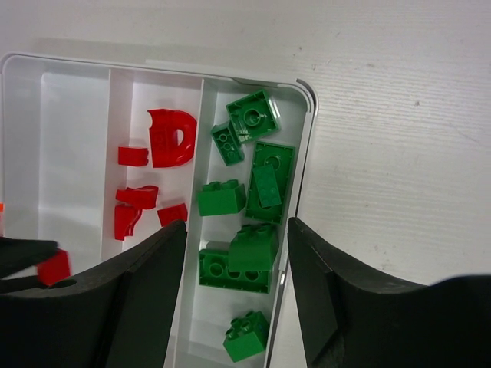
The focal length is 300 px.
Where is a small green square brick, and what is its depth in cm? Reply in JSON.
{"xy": [263, 174], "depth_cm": 23.1}
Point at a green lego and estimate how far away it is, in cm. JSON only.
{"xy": [253, 114], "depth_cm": 23.5}
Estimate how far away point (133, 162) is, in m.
0.267
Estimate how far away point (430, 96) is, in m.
0.230
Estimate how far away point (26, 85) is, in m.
0.278
